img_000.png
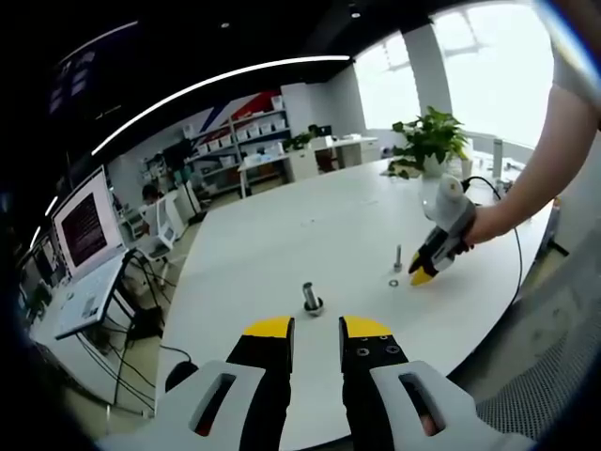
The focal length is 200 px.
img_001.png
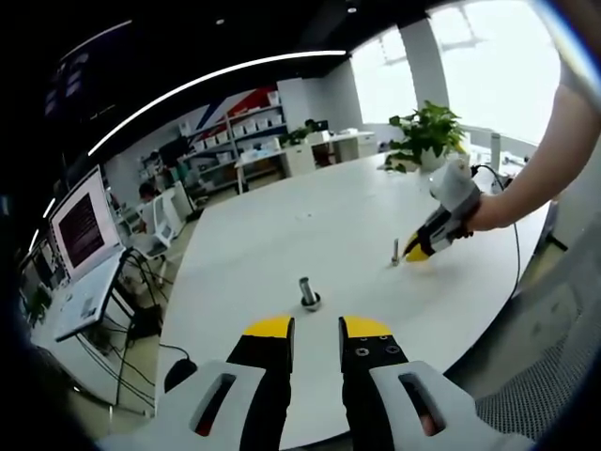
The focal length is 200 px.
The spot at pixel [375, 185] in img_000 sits 0.9 metres from the camera.
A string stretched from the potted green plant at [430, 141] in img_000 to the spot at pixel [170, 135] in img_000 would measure 6.3 metres.
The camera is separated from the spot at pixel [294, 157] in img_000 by 3.0 metres.
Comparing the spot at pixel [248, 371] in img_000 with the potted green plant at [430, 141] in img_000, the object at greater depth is the potted green plant at [430, 141] in img_000.
